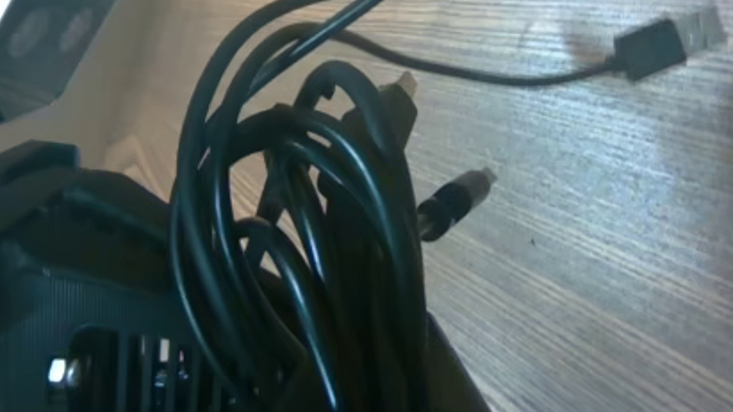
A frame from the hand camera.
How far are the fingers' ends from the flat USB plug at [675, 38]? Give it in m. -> 0.148
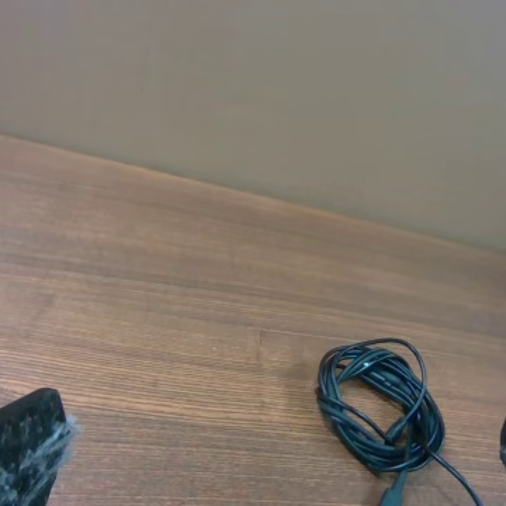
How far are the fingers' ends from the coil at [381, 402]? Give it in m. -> 0.286
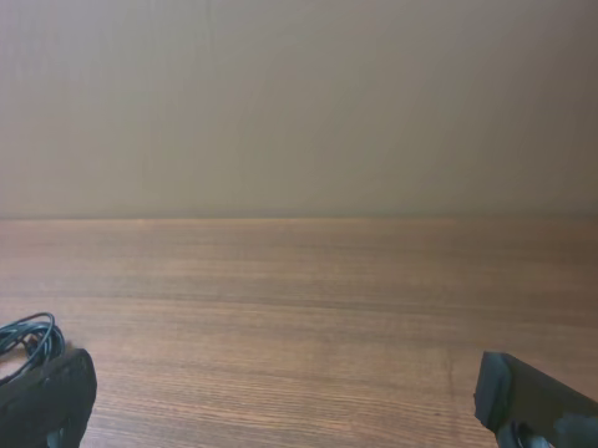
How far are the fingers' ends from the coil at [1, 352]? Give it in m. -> 0.426
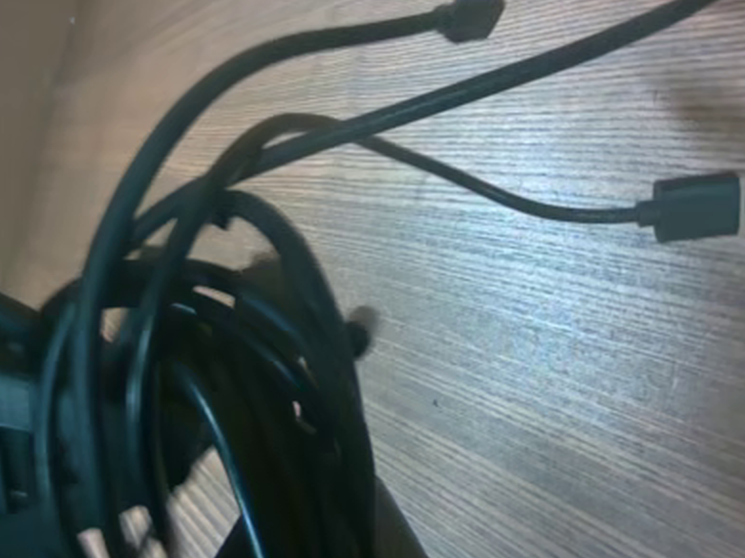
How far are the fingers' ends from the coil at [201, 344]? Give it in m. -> 0.031
